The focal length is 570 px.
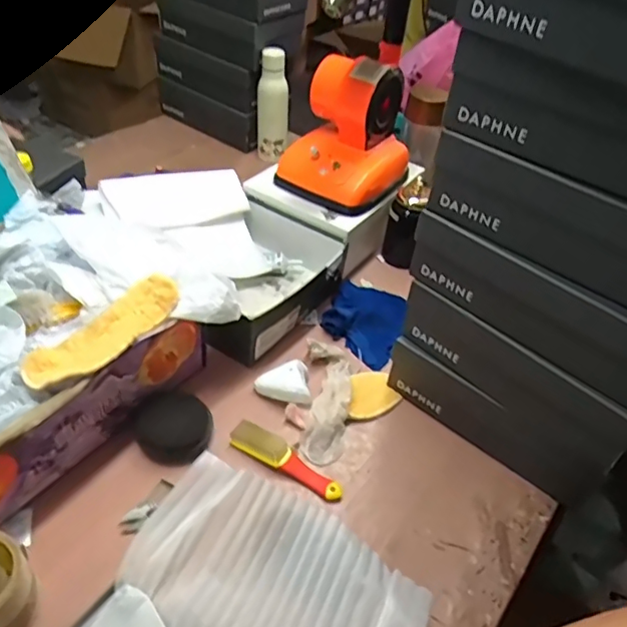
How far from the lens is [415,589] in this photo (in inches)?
20.65

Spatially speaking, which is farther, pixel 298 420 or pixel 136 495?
pixel 298 420

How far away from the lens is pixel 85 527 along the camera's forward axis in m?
0.648

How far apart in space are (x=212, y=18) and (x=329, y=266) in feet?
2.056

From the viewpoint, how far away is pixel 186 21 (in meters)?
1.185

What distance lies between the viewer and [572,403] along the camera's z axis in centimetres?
62.0

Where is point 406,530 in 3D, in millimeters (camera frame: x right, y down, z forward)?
(110, 258, 678)

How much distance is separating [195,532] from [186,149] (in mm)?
1001

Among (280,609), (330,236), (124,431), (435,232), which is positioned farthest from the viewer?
(330,236)

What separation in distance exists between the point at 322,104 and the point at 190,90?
460 mm

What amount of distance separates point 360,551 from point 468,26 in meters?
0.484

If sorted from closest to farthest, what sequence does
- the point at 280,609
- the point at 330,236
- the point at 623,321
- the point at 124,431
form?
1. the point at 280,609
2. the point at 623,321
3. the point at 124,431
4. the point at 330,236

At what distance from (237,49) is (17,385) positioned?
2.747 feet

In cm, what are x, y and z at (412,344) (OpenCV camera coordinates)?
(13.2, 4.1, 76.0)

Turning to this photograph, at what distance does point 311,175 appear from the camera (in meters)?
0.950

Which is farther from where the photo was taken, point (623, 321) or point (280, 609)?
point (623, 321)

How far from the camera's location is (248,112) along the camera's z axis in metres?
1.224

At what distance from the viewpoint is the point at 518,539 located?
676 millimetres

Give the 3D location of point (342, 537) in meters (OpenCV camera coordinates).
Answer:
(0.026, 0.207, 0.527)

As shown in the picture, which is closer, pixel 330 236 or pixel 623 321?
pixel 623 321

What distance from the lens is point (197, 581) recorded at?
502 millimetres

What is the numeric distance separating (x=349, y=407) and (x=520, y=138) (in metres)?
0.401

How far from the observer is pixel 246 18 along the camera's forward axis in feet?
3.584
